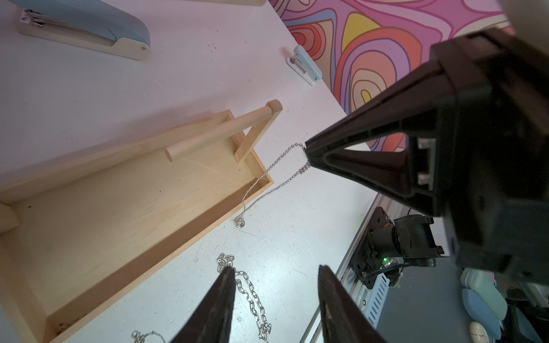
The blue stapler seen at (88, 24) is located 0.400 m from the end effector's fingertips.
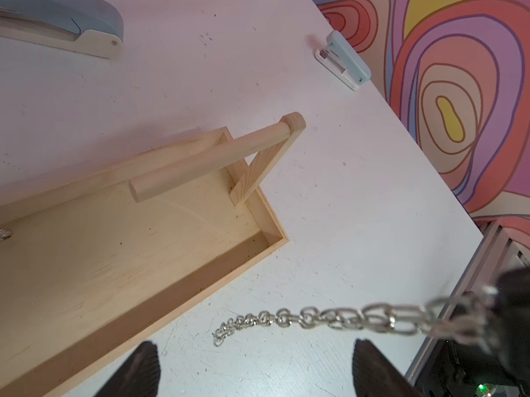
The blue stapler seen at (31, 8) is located 0.387 m from the end effector's fingertips.
